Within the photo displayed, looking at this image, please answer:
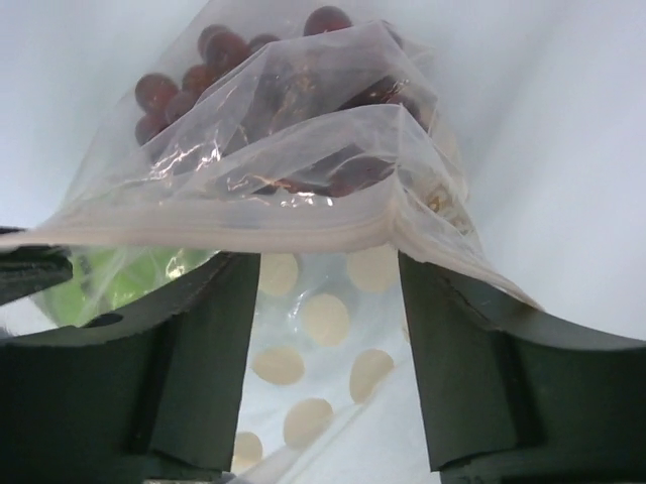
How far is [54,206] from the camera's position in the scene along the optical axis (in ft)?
0.841

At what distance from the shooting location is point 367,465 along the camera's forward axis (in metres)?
0.235

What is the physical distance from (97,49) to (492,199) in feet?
0.869

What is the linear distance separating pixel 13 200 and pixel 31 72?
0.284 ft

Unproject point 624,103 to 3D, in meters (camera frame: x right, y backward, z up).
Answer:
(0.164, -0.217, 0.078)

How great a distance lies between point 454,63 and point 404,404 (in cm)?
20.0

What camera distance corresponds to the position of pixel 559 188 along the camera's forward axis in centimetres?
22.2

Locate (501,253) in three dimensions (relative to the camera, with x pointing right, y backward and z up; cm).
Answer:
(9.8, -22.6, -0.6)

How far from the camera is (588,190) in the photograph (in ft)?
0.723

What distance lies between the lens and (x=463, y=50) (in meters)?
0.226

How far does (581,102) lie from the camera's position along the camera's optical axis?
0.220 m

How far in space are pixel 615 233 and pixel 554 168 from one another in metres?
0.050

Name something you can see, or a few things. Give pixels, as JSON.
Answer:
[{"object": "grapes", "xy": [293, 101]}]

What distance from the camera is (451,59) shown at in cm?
22.6

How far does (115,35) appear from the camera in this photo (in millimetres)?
249
